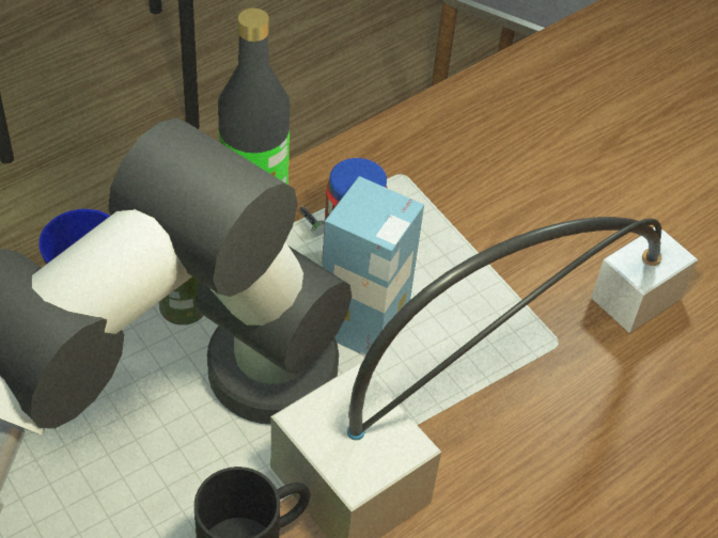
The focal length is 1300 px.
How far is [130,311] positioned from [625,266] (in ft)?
1.946

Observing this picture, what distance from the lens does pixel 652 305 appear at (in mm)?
1420

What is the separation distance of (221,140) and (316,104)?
1375 mm

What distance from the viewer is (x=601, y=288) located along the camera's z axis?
4.715 feet

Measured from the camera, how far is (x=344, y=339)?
1.391 m

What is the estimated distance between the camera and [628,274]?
139.4 cm

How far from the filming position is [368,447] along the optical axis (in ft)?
3.962

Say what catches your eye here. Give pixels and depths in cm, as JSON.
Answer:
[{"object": "bolt", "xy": [313, 221], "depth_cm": 149.4}, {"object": "box", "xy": [372, 257], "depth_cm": 126.7}, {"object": "mug", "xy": [244, 505], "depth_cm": 124.0}]

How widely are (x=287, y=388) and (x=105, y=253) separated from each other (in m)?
0.350

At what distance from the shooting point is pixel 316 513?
124.8cm

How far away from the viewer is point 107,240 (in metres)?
1.028

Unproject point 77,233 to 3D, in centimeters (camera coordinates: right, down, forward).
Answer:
(-30.3, -3.8, 138.9)

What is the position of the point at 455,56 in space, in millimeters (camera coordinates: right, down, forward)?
(212, -468, 2858)

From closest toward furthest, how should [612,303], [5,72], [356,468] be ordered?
[356,468]
[612,303]
[5,72]

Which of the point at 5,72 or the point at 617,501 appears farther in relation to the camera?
the point at 5,72

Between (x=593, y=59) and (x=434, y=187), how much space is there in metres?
0.325

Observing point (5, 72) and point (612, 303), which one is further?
point (5, 72)

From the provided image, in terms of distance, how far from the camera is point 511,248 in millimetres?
1107
